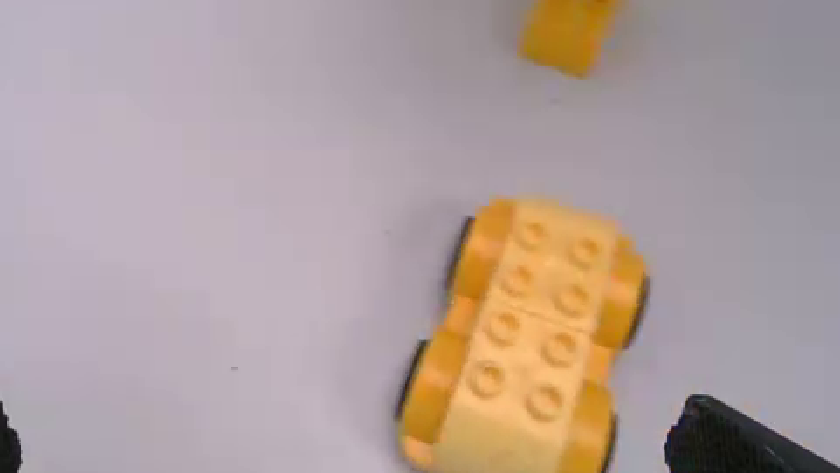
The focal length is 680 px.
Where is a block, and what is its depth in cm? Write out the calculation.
Location: (575, 11)
Edges: (540, 0), (609, 28)
Span in the image = √((609 − 540)² + (28 − 0)²) = 74 px
True span ≈ 3.1 cm
Depth = focal length × true span / span in the image = 680 × 3.1 / 74 = 28.5 cm
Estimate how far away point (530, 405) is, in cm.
18.3
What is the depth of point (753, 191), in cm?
26.0
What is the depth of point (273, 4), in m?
0.330
